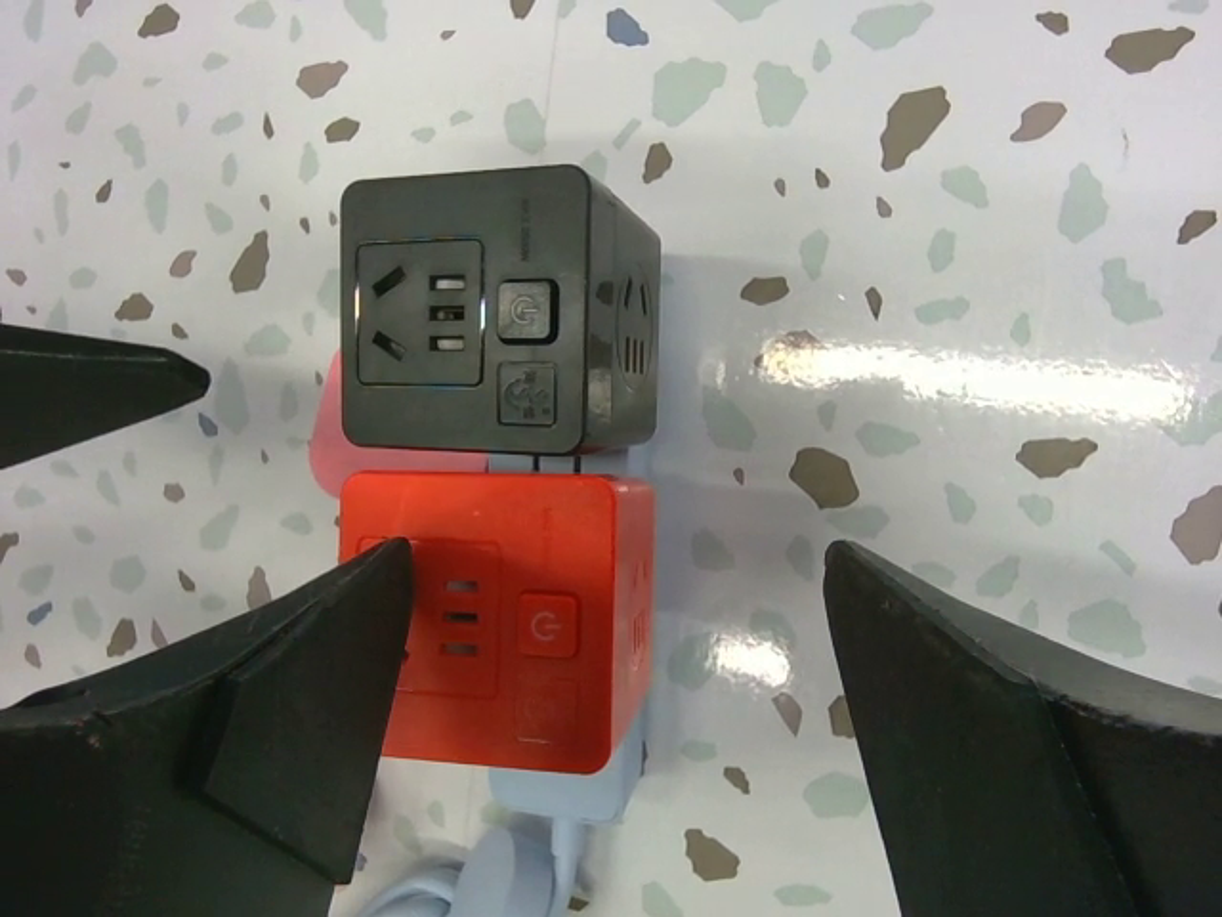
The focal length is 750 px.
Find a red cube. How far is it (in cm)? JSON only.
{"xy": [501, 619], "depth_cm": 15.0}
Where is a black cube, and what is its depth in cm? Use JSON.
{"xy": [487, 316], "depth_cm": 15.6}
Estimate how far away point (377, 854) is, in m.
0.278
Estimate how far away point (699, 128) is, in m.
0.226
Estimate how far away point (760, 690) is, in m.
0.233
